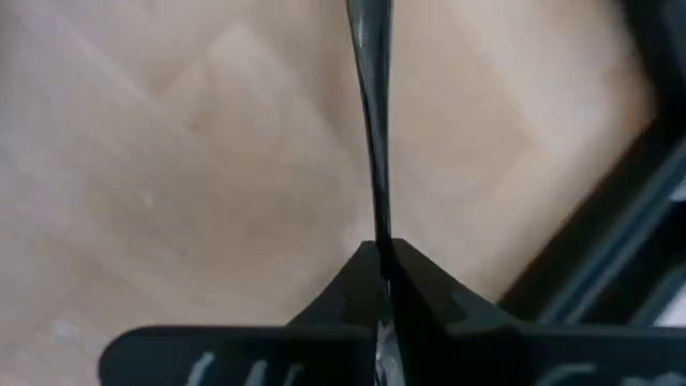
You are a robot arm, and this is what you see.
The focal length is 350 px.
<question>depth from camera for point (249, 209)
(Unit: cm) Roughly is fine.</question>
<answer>Maybe 12 centimetres.</answer>
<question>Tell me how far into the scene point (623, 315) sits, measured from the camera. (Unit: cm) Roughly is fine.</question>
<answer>It's 18 centimetres away.</answer>
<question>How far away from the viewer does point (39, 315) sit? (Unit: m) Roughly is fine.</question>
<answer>Approximately 0.10 metres.</answer>
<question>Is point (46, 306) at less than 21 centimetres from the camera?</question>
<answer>Yes</answer>
